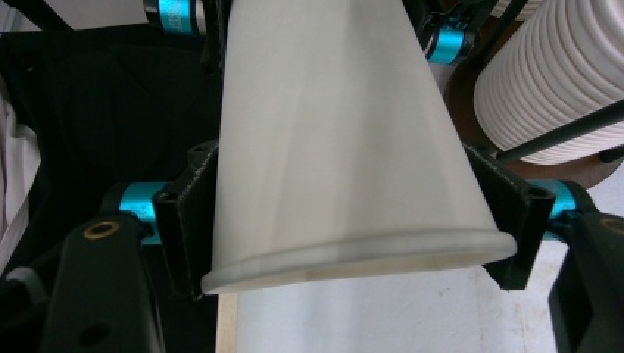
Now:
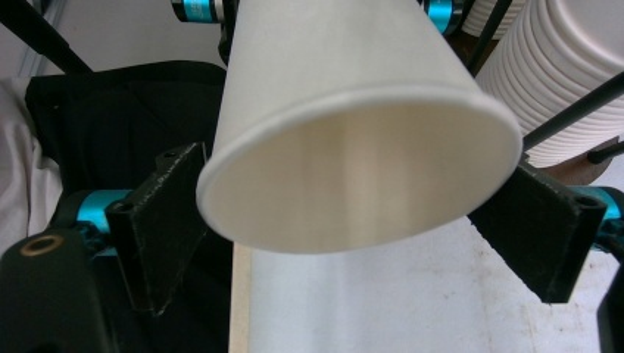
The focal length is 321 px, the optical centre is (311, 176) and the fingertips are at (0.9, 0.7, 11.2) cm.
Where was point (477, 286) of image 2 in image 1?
[472, 282]
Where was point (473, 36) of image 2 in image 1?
[493, 16]
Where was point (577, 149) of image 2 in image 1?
[593, 150]
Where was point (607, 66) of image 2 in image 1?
out of view
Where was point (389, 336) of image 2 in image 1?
[380, 331]
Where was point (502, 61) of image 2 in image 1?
[525, 49]
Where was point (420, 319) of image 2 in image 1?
[412, 315]
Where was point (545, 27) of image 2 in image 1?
[584, 16]
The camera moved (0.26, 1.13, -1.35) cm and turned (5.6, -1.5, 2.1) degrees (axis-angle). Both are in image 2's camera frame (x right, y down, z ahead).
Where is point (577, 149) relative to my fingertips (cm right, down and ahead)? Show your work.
Match in image 1: (593, 150)
Lens distortion: small
Without the rotation = (593, 150) rotated by (-5.6, 1.5, -2.1) degrees = (606, 171)
Parallax in x = 606 - 577 = 29 px
Pixels from centre = 606 - 311 = 295 px
Depth = (focal length * move right - pixels from centre * move ahead) / parallax = (321 * 0.26 - 295 * (-1.35)) / 29 = (83.46 - (-398.25)) / 29 = 481.71 / 29 = 16.6 cm
Right of the camera = (x - centre x) * depth / focal length = (577 - 311) * 16.6 / 321 = 13.8 cm
Down from the camera = (y - centre y) * depth / focal length = (149 - 176) * 16.6 / 321 = -1.4 cm
Offset = (right, down, depth) - fingertips = (13.8, -1.4, 16.6) - (0.9, 0.7, 11.2) = (12.9, -2.1, 5.4) cm
Between the fingers? no
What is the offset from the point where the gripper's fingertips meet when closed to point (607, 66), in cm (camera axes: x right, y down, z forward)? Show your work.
Match in image 1: out of view, so can't triangulate
Estimated depth ≈ 11.2 cm
Right of the camera = (x - centre x) * depth / focal length = (607 - 311) * 11.2 / 321 = 10.3 cm
Down from the camera = (y - centre y) * depth / focal length = (66 - 176) * 11.2 / 321 = -3.8 cm
Offset = (right, down, depth) - fingertips = (10.3, -3.8, 11.2) - (0.9, 0.7, 11.2) = (9.4, -4.5, 0.0) cm
Between the fingers? no
